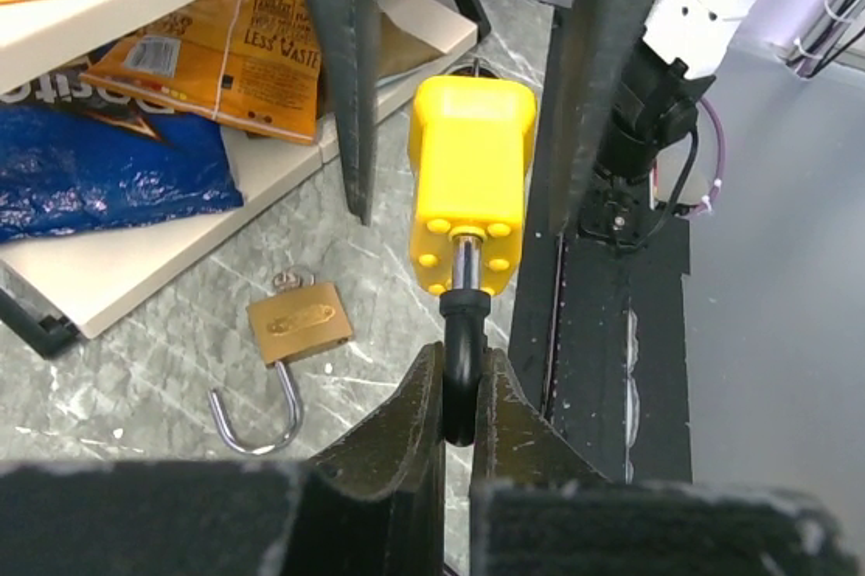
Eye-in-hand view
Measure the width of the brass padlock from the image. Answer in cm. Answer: 6.4
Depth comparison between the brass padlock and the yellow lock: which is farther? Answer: brass padlock
